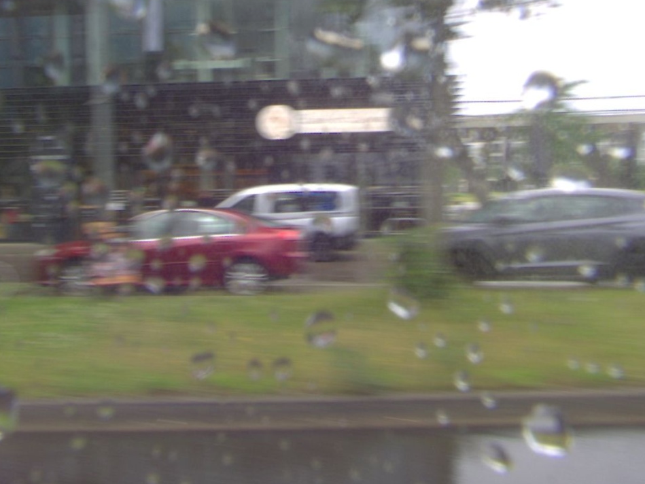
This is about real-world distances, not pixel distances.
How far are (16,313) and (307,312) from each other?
3.62 m

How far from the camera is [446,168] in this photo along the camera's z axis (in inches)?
334

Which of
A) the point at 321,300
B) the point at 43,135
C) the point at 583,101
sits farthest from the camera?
the point at 583,101

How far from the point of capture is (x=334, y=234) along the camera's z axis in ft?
52.3

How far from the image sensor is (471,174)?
51.8 m

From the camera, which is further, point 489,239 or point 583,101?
point 583,101

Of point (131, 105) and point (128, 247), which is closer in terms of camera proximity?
point (128, 247)

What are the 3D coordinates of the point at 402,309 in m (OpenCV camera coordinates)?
(0.91, 0.74, 7.74)

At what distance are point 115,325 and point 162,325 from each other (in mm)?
469

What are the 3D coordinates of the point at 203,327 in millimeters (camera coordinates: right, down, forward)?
(-1217, 842, 6755)

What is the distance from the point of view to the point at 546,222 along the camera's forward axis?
35.5ft

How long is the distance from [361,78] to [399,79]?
1.20m

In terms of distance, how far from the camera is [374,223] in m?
26.4

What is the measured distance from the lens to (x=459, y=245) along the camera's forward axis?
10463mm

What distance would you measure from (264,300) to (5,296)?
4.07m

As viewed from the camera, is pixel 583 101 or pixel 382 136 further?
pixel 583 101

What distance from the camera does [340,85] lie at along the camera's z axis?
2155 centimetres

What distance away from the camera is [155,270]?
10519mm

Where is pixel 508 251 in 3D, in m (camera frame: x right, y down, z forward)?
(2.83, 0.13, 10.52)

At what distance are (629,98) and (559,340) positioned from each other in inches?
1743

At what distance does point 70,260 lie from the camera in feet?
35.6

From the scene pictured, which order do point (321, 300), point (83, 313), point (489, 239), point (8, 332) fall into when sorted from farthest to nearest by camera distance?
point (489, 239) > point (321, 300) > point (83, 313) > point (8, 332)

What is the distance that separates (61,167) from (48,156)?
22.1 inches
